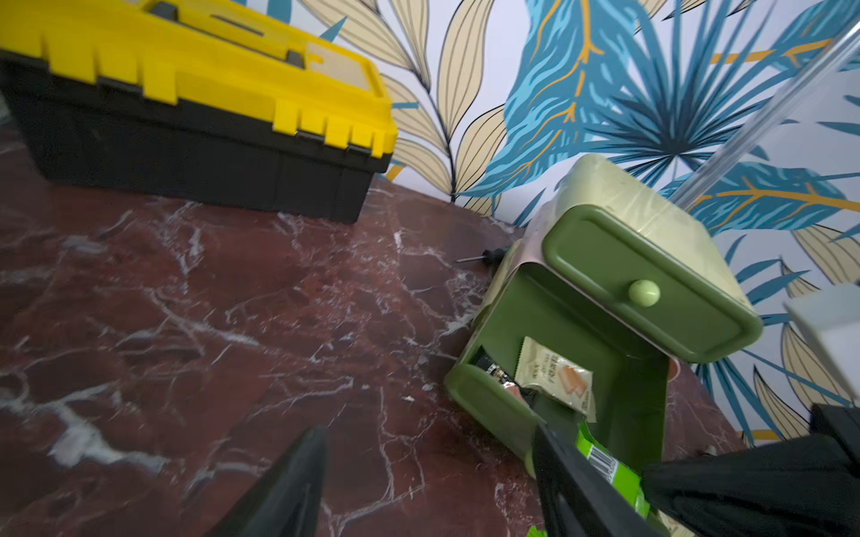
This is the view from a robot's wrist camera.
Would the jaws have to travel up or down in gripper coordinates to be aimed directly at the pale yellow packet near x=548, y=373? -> down
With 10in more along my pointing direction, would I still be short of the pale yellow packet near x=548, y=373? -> No.
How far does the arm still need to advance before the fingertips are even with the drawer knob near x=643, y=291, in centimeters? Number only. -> 17.6
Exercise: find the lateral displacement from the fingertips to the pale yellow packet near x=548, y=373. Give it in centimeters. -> right: 12.6
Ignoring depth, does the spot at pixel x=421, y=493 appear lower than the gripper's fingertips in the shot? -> Yes.
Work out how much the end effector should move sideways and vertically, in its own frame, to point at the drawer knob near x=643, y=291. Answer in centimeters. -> right: 19.8, down: 5.7
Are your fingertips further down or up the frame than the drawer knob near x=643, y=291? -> Down.
